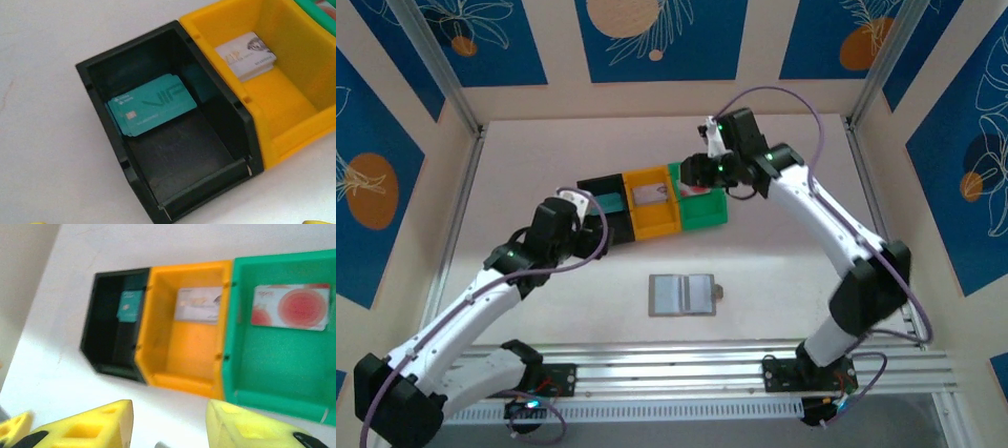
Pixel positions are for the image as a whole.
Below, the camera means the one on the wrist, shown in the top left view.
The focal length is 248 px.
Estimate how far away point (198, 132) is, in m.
0.293
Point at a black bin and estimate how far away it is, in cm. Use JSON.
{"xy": [182, 155], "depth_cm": 28.3}
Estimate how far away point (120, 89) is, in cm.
30.1
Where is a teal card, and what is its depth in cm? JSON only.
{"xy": [151, 105], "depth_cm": 30.0}
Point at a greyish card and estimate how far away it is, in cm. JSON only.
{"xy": [245, 54], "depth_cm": 31.7}
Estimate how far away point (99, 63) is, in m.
0.254
